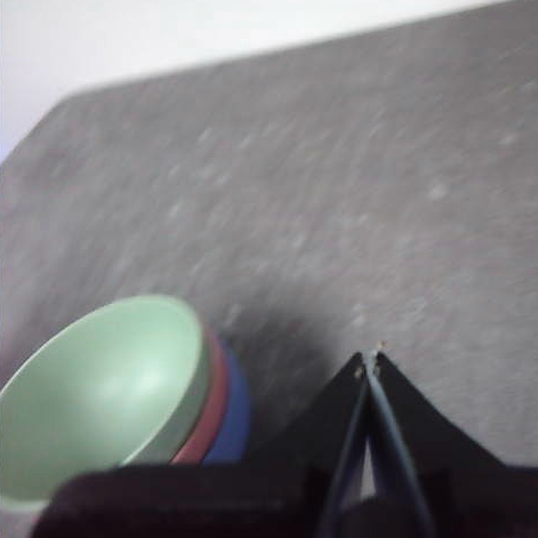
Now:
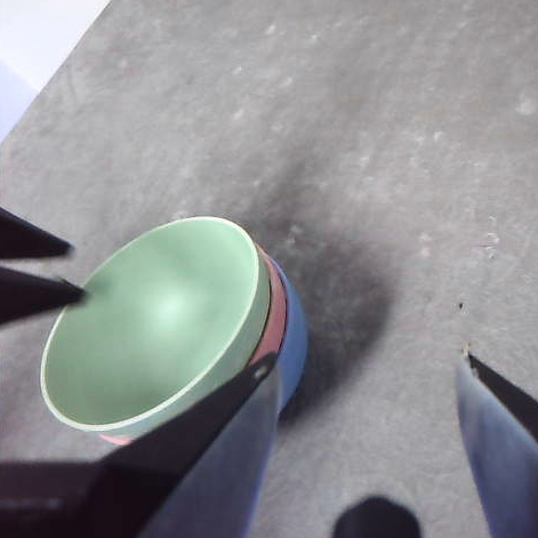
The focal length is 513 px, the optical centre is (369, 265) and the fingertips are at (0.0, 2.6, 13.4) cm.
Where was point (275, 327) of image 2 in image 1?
[217, 402]
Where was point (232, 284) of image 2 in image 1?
[171, 365]
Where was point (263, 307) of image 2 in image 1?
[203, 384]
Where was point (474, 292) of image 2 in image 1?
[407, 353]
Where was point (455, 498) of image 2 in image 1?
out of view
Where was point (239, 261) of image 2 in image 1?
[178, 342]
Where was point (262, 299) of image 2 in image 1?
[201, 376]
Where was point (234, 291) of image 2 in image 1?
[173, 371]
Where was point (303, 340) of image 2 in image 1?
[246, 413]
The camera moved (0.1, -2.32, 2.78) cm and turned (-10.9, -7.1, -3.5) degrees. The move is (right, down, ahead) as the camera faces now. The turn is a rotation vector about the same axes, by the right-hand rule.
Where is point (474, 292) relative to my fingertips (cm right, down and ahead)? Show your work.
Same point in image 1: (407, 353)
Lens distortion: small
Corrected for the turn = (407, 353) rotated by (10.9, 7.1, 3.5) degrees = (468, 259)
Shift in y = 259 − 292 = -33 px
Pixels from centre = 259 − 265 = -6 px
Depth = (focal length × move down − pixels from centre × move ahead) / shift = (513 × (-2.32) − (-6) × 2.78) / (-33) = (-1190.16 − (-16.68)) / (-33) = -1173.48 / (-33) = 35.6 cm
Right of the camera = (x − centre x) × depth / focal length = (474 − 369) × 35.6 / 513 = 7.3 cm
Down from the camera = (y − centre y) × depth / focal length = (292 − 265) × 35.6 / 513 = 1.9 cm
Offset = (right, down, depth) − fingertips = (7.3, 1.9, 35.6) − (0.0, 2.6, 13.4) = (7.3, -0.7, 22.2) cm
Would the fingertips close on that exact spot? no
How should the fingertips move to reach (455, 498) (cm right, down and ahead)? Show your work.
Same point in image 1: out of view, so can't triangulate
Depth by eye ≈ 30.6 cm
Right of the camera = (x − centre x) × depth / focal length = (455 − 369) × 30.6 / 513 = 5.1 cm
Down from the camera = (y − centre y) × depth / focal length = (498 − 265) × 30.6 / 513 = 13.9 cm
Offset = (right, down, depth) − fingertips = (5.1, 13.9, 30.6) − (0.0, 2.6, 13.4) = (5.1, 11.3, 17.2) cm
Would the fingertips close on that exact spot? no
